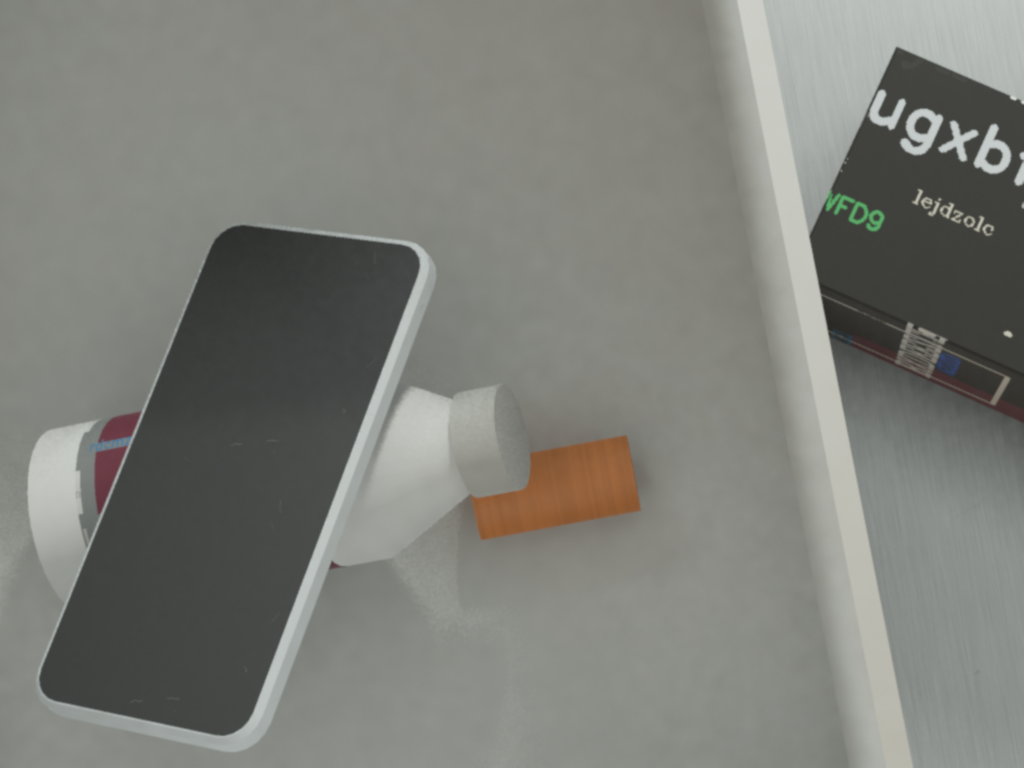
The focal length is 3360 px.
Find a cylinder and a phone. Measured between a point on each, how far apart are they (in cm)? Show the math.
Cylinder: pixel (564, 490), depth ≈ 97.2 cm
Phone: pixel (237, 485), depth ≈ 91.8 cm
Gap across the image ≈ 9.0 cm
Depth gap = 97.2 − 91.8 = 5.4 cm
Distance = √(gap across the image² + depth gap²) = √(9.0² + 5.4²) = 10.5 cm
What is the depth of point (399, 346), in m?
0.920
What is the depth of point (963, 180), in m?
0.924
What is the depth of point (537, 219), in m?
1.006
